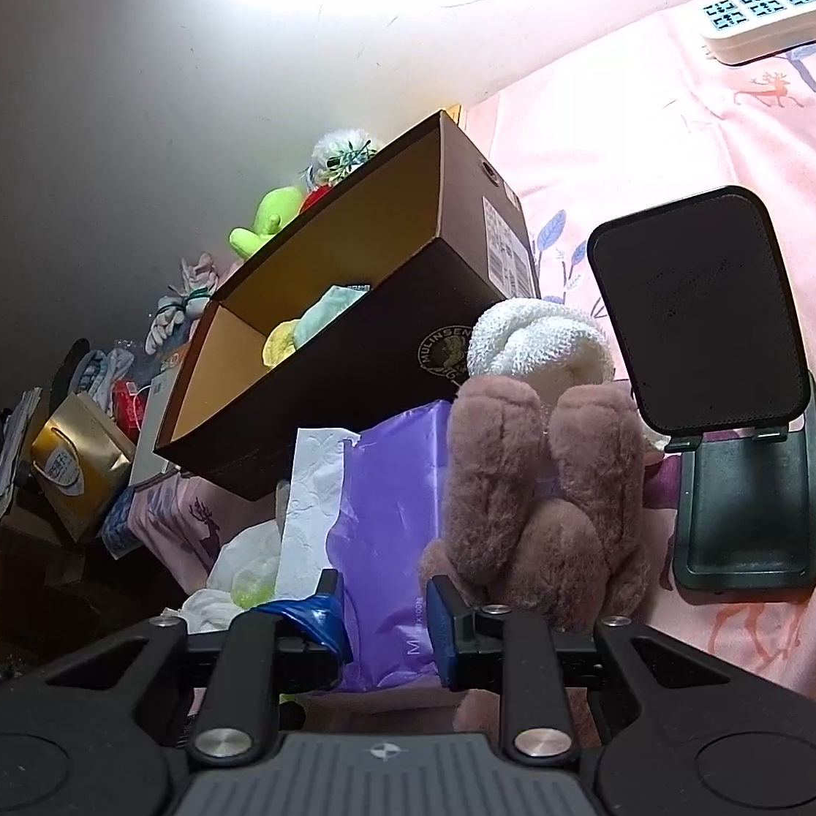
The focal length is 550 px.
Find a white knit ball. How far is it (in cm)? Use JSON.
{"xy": [535, 341], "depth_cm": 23.5}
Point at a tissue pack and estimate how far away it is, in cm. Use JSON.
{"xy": [389, 488], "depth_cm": 28.0}
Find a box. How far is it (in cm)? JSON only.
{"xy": [360, 356], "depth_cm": 33.1}
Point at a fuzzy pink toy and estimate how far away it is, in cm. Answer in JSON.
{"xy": [542, 502], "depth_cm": 20.2}
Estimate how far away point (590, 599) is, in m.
0.20
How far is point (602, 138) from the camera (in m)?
0.40
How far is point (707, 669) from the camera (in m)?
0.07
